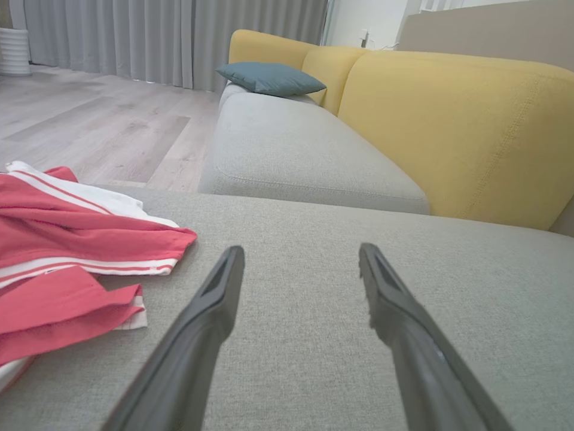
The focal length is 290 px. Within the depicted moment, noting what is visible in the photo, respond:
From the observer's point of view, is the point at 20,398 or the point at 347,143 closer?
the point at 20,398

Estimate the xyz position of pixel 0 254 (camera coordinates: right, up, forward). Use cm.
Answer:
(-19.8, -2.7, 20.1)

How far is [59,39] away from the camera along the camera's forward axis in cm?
310.4

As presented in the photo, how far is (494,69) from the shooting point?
677 mm

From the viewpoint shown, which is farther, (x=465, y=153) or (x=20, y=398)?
(x=465, y=153)

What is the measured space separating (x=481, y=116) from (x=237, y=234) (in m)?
0.648

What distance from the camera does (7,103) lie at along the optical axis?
1856 millimetres

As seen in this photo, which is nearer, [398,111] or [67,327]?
[67,327]

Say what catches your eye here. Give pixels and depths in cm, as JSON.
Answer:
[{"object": "teal pillow", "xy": [269, 78], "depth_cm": 162.4}, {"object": "garment", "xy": [18, 257], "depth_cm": 20.7}]

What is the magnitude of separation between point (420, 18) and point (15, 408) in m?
1.957

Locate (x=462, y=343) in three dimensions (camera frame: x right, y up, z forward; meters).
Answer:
(0.160, -0.117, 0.252)

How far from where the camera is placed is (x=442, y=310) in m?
0.284

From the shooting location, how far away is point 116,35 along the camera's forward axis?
3.151 meters

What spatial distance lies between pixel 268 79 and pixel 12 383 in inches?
65.33

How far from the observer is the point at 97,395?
0.177m

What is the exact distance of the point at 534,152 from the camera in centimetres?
60.7

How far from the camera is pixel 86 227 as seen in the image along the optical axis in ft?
0.805

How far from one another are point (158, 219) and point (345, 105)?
1.397 m
